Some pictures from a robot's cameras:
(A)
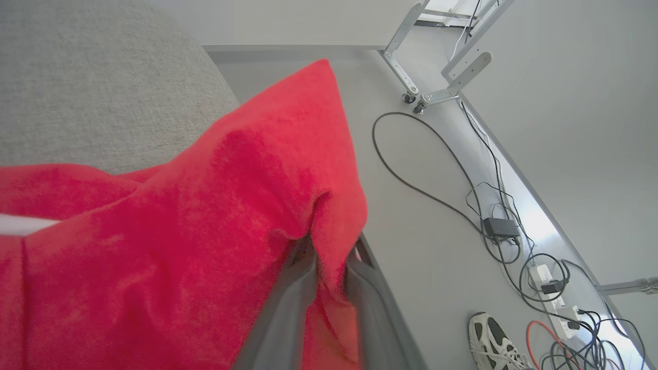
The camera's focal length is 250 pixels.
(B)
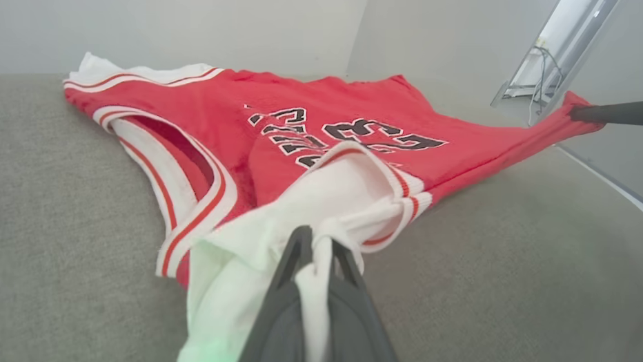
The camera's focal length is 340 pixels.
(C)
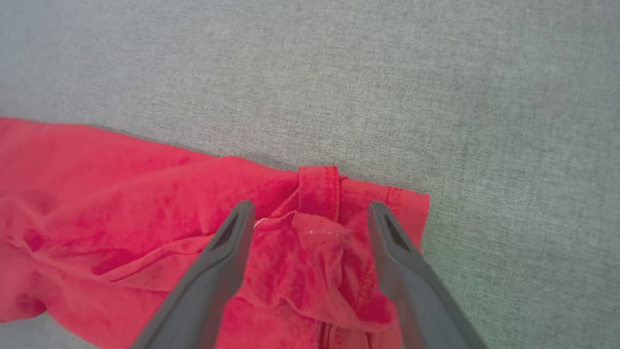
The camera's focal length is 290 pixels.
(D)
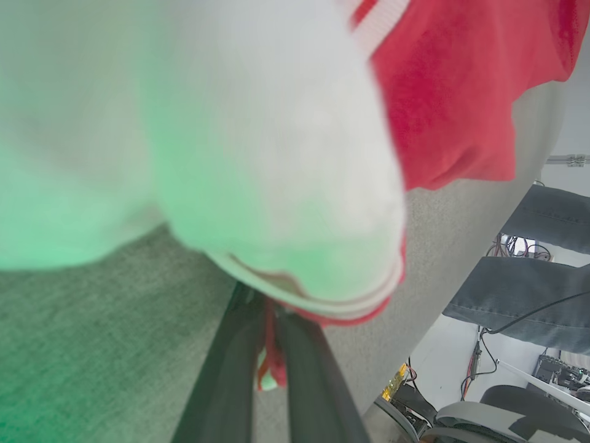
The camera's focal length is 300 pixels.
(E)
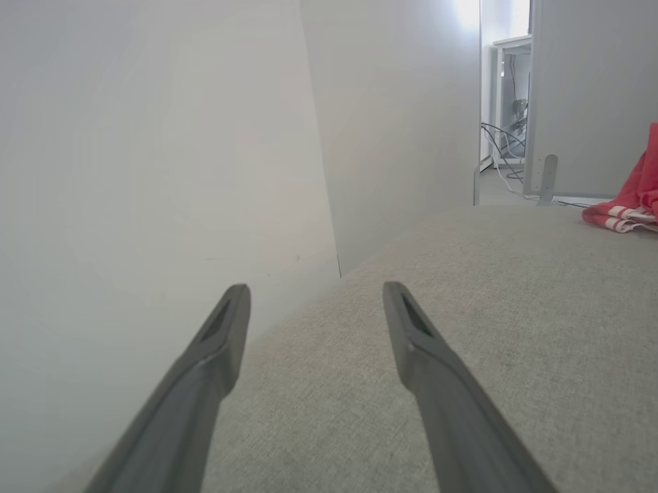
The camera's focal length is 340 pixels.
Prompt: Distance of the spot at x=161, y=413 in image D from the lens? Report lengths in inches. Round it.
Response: 4 inches

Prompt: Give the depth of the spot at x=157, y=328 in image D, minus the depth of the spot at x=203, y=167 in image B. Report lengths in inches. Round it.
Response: -5 inches

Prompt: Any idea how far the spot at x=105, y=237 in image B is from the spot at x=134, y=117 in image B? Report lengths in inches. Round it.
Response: 4 inches

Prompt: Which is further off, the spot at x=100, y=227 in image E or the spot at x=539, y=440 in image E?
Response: the spot at x=100, y=227 in image E

